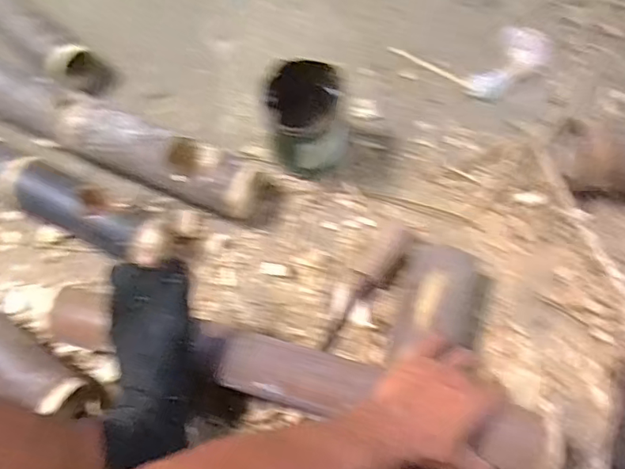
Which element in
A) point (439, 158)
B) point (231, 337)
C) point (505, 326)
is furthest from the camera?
point (439, 158)

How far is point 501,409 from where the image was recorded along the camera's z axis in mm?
477

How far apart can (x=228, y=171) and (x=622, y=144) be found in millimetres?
457

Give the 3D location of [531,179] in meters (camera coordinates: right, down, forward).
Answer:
(0.277, -0.070, 0.656)

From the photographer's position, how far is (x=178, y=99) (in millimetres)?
719

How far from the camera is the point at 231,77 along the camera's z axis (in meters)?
0.73

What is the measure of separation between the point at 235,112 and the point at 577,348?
0.52m

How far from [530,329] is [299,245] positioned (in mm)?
290

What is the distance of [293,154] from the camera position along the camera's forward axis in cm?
62.9

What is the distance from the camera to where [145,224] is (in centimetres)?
60.1

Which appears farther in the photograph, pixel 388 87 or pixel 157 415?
pixel 388 87

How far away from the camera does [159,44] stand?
2.463ft

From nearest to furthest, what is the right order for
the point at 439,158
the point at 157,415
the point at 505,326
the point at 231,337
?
the point at 157,415 → the point at 231,337 → the point at 505,326 → the point at 439,158

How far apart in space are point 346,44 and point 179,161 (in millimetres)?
319

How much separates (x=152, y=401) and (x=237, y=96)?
42.5cm

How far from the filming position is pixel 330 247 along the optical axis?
0.64 metres

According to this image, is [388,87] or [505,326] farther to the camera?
[388,87]

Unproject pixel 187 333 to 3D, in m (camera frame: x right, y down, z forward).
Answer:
(-0.121, 0.095, 0.502)

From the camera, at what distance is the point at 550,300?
24.14 inches

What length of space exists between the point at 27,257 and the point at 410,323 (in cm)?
48.7

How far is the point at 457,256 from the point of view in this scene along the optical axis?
0.58 metres

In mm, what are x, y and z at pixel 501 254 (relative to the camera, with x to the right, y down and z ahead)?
(231, 25, 633)

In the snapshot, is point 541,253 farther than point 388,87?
No
